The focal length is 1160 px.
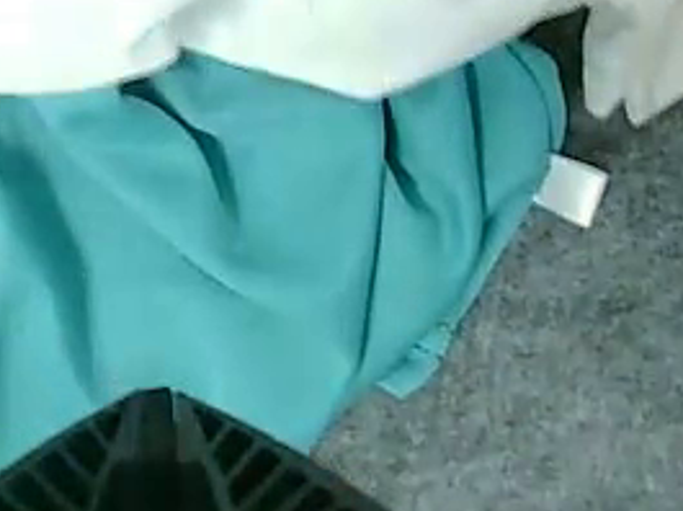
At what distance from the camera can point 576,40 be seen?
0.243m

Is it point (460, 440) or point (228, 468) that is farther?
point (460, 440)

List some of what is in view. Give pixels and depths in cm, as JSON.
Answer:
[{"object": "teal shirt", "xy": [70, 251], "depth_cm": 23.9}]

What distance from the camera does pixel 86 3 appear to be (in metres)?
0.201

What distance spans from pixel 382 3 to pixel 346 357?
0.071 meters

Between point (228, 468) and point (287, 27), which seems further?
point (287, 27)

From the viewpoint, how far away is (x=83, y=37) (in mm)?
205

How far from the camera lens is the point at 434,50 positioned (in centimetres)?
22.2

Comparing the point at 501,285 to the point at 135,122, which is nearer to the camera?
the point at 135,122

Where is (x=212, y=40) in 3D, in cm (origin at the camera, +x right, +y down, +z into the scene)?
(-2.5, -4.1, 22.0)

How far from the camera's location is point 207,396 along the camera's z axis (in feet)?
0.797

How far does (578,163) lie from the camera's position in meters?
0.245

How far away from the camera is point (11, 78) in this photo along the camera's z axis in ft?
0.700

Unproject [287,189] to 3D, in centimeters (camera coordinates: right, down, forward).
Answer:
(-1.1, -1.3, 23.0)

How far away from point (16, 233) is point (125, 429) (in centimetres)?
12.1

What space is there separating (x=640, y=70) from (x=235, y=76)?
77mm

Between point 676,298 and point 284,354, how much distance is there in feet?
0.273

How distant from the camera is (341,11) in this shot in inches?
8.63
